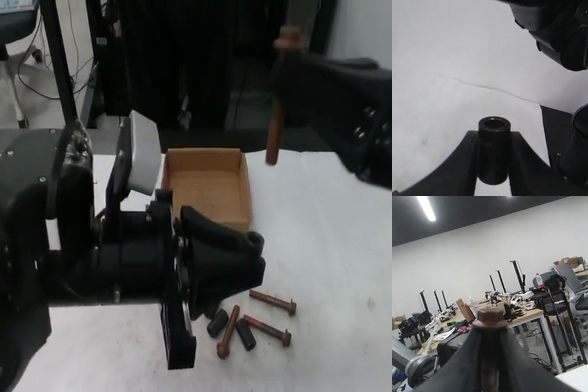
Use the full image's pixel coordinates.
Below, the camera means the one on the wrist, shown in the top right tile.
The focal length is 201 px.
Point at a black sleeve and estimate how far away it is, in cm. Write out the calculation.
Location: (494, 153)
Edge pixels: (494, 116), (495, 184)
Size in the image = sqrt((495 - 494)**2 + (184 - 116)**2) = 68 px
True size ~ 3.6 cm
Distance = focal length * true size / size in the image = 201 * 3.6 / 68 = 10.6 cm
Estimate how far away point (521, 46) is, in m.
0.62
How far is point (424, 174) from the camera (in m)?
0.38
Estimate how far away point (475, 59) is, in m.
0.67
